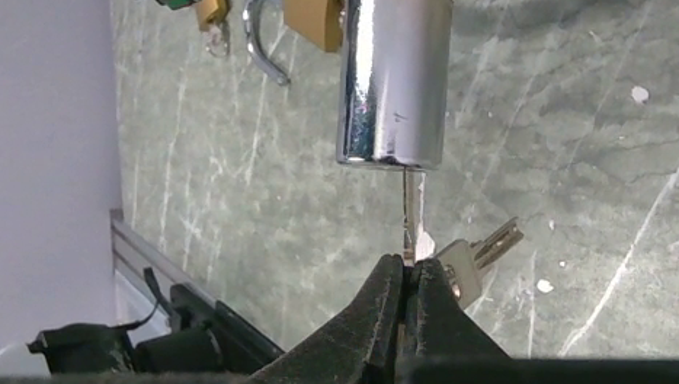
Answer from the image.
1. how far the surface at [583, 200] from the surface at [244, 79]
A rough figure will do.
298 mm
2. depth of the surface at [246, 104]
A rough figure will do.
485 mm
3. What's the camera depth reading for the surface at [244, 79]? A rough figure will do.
480 mm
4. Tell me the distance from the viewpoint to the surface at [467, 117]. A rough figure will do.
299 mm
